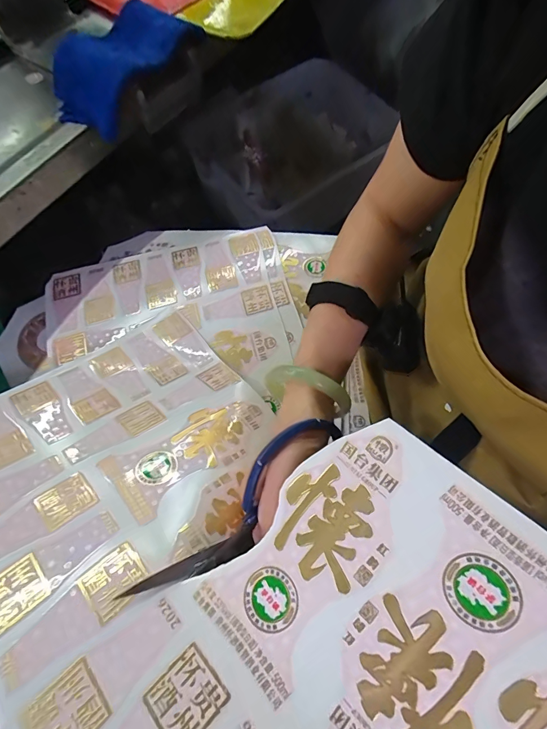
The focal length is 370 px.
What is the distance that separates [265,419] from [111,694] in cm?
22.4

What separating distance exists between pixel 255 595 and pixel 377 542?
8.3 centimetres

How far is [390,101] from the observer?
109.4 centimetres

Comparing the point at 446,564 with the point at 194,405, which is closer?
the point at 446,564

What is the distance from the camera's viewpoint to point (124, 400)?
1.232 ft

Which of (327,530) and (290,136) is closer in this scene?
(327,530)

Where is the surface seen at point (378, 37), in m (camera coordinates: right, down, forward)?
(0.315, -0.979, 1.092)

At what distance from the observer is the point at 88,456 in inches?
12.33

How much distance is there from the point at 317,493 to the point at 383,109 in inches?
55.09

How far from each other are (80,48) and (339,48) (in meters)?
1.014

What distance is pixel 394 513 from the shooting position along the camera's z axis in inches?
8.22

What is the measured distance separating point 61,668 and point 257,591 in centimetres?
11.7

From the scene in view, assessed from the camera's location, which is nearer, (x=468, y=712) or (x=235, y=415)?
(x=468, y=712)

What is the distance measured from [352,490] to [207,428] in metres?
0.168

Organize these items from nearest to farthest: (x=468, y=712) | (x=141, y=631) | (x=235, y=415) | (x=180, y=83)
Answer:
1. (x=468, y=712)
2. (x=141, y=631)
3. (x=235, y=415)
4. (x=180, y=83)

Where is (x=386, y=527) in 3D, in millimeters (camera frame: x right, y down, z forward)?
(63, 92, 209)

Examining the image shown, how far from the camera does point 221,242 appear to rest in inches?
19.97

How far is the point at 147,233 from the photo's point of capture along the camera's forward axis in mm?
533

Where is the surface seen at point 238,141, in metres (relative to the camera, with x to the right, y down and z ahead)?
(-0.110, -0.705, 1.164)

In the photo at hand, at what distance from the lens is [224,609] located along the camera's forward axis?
0.755 feet

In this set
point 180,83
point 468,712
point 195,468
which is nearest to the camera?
point 468,712

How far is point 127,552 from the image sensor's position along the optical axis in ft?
0.841

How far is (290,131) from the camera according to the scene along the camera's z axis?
1226 mm
